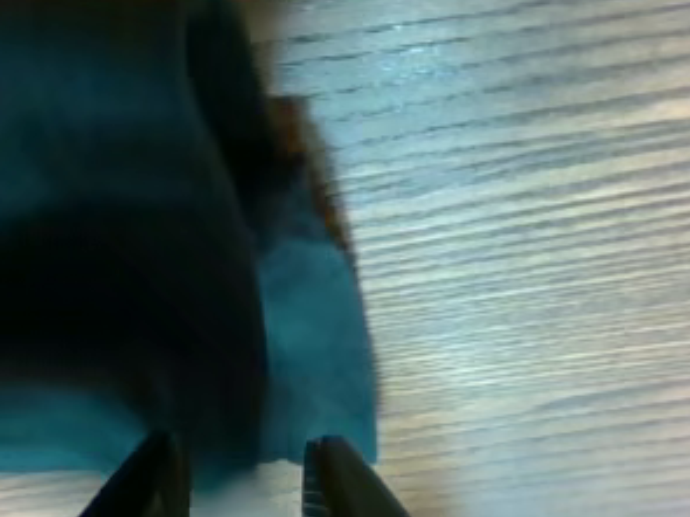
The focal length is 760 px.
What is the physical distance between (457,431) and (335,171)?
0.109m

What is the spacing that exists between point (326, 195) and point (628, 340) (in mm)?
89

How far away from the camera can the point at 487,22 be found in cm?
12.1

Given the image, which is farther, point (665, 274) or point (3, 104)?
point (665, 274)

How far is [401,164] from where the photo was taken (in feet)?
0.468

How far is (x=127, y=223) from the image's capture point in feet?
0.471

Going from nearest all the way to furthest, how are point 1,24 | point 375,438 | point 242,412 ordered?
point 1,24, point 242,412, point 375,438

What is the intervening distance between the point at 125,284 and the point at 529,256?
0.280ft

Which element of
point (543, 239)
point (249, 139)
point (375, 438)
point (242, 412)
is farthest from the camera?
point (375, 438)

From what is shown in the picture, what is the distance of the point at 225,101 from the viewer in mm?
125

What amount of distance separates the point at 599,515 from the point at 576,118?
7.13 inches

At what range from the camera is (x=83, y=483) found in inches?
9.49

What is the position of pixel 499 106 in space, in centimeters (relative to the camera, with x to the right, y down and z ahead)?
(2.6, -2.6, 13.4)

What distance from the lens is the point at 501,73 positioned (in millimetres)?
129

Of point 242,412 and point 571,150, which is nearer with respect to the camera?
point 571,150

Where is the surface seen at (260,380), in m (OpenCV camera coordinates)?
(-0.021, 0.029, 0.184)

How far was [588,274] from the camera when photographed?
17.2cm

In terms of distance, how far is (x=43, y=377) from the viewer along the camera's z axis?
0.176 m

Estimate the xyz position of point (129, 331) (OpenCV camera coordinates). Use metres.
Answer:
(-0.048, 0.016, 0.167)

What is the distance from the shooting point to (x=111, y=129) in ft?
0.410

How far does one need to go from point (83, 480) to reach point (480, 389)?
0.128 m

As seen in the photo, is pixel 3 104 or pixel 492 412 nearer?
pixel 3 104
